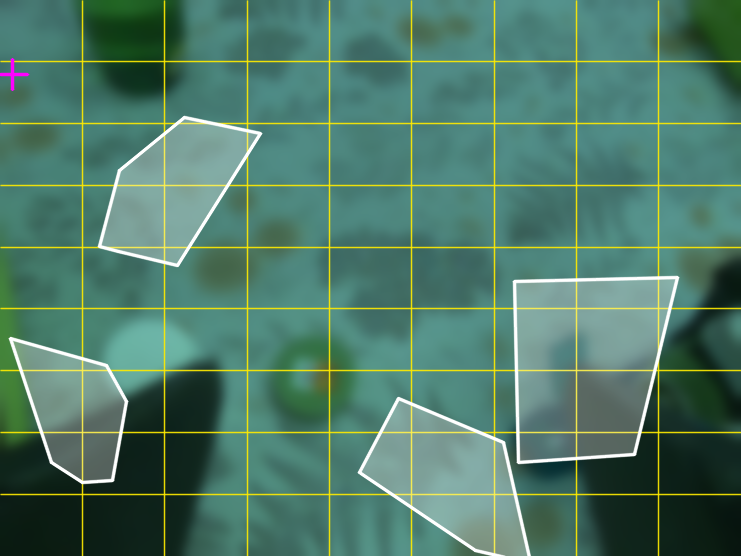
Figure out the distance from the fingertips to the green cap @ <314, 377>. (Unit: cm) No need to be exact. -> 20
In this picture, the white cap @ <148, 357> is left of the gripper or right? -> left
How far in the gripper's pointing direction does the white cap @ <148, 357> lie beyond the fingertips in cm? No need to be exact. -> 7
